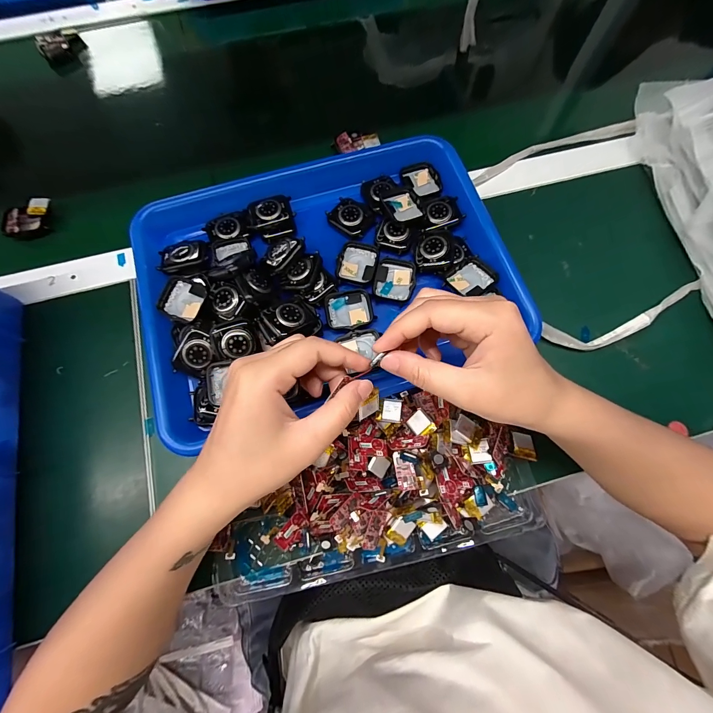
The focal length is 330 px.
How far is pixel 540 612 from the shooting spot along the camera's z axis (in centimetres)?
23.6

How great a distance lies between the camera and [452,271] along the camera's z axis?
30.9 cm

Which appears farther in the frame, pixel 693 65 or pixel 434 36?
pixel 693 65

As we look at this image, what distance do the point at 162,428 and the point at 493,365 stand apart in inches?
9.66

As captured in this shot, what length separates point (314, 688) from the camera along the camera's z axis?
1.055ft

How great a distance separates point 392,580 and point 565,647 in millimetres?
150

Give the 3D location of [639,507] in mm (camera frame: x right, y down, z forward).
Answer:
(220, 117, 257)

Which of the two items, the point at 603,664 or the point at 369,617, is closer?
the point at 603,664

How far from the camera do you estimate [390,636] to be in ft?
1.049

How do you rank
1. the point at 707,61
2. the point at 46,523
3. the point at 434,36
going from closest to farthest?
1. the point at 46,523
2. the point at 434,36
3. the point at 707,61

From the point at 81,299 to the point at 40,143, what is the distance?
121.2 centimetres

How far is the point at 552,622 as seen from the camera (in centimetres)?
22.9

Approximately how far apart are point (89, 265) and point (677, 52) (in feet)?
4.605

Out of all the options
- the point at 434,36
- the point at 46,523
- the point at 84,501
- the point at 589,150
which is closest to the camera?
the point at 46,523

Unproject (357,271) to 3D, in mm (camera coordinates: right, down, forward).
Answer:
(1, -82, 321)

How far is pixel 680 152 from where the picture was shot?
1.131 ft

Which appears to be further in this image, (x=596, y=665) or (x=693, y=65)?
(x=693, y=65)

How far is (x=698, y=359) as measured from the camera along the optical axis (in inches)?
12.33

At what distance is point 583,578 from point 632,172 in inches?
26.85

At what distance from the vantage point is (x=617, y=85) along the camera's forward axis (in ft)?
3.188

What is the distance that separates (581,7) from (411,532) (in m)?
1.283

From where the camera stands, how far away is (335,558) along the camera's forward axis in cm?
26.9

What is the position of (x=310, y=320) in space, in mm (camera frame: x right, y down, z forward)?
(-40, -31, 285)
